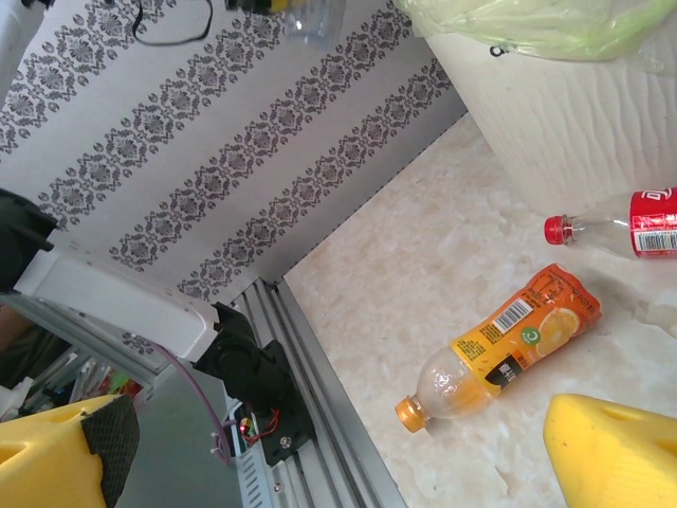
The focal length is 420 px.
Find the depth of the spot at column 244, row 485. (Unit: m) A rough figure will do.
0.51 metres
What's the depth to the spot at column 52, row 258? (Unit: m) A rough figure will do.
0.38 metres
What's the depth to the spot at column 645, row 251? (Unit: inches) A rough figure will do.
15 inches
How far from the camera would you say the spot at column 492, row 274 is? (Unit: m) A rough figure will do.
0.49 metres
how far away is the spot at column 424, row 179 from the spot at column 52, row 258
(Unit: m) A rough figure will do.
0.56 metres
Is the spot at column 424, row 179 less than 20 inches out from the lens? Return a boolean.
False
